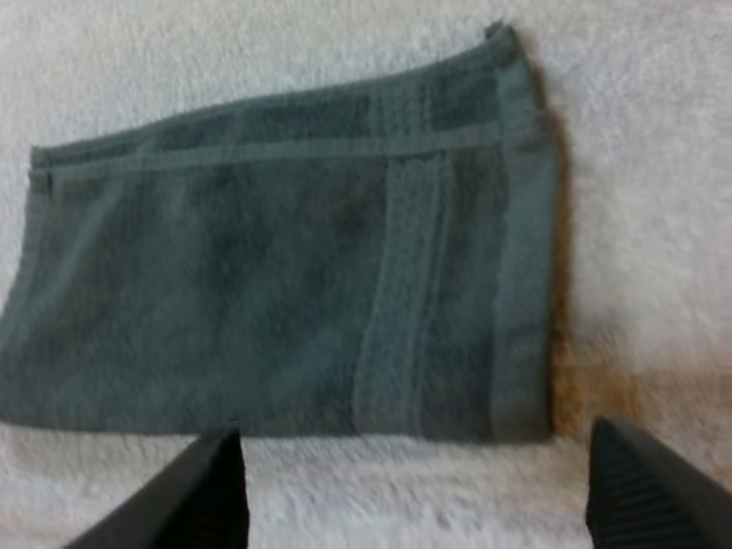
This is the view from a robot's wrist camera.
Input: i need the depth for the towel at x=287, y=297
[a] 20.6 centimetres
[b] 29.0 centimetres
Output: b
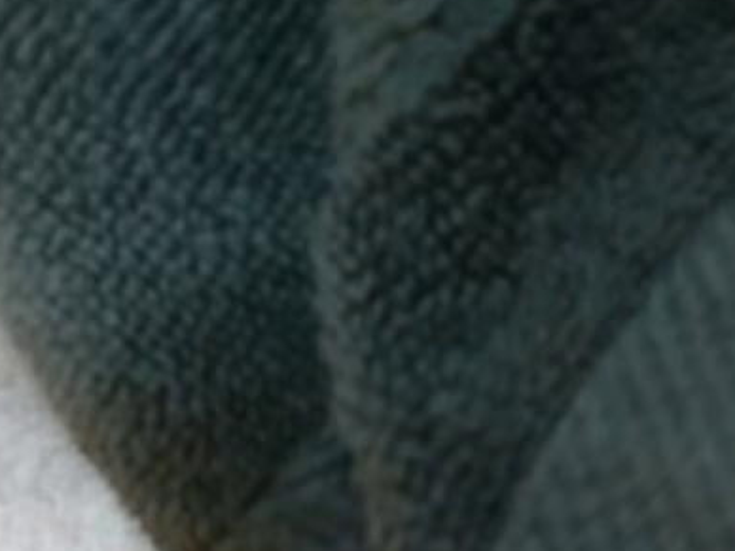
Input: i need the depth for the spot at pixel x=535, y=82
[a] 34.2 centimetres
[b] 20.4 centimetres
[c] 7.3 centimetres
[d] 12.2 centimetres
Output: d
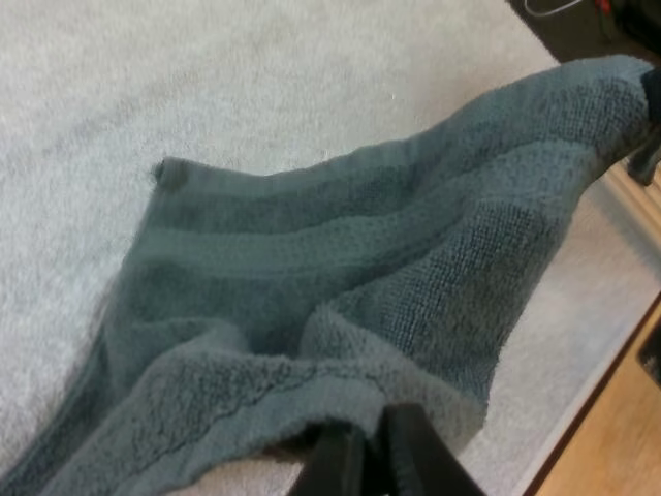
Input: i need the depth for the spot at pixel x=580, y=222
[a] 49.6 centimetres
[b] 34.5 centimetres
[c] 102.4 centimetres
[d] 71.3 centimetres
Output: a
